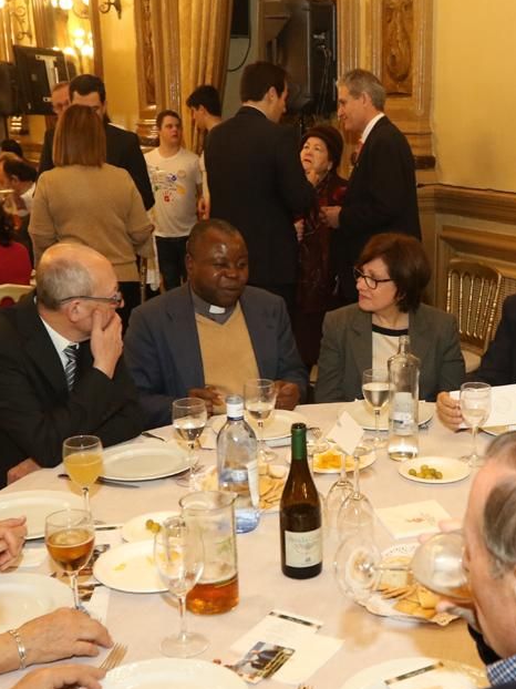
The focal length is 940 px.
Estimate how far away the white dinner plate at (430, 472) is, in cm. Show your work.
Opposite edges: (398, 468), (470, 472)
Physical size ≈ 18.6 cm
Size in pixels = √((470 − 398)² + (472 − 468)²) = 72 px
Depth = focal length × physical size / size in pixels = 940 × 18.6 / 72 = 242.8 cm
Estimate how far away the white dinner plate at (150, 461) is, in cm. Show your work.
Opposite edges: (102, 468), (188, 457)
Physical size ≈ 23.0 cm
Size in pixels = √((188 − 102)² + (468 − 457)²) = 87 px
Depth = focal length × physical size / size in pixels = 940 × 23.0 / 87 = 248.5 cm
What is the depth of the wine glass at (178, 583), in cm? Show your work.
Opposite edges: (175, 516), (185, 656)
Physical size ≈ 24.1 cm
Size in pixels = √((185 − 175)² + (656 − 516)²) = 140 px
Depth = focal length × physical size / size in pixels = 940 × 24.1 / 140 = 161.8 cm
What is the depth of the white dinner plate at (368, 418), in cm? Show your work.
Opposite edges: (344, 410), (435, 412)
Physical size ≈ 27.9 cm
Size in pixels = √((435 − 344)² + (412 − 410)²) = 91 px
Depth = focal length × physical size / size in pixels = 940 × 27.9 / 91 = 288.2 cm
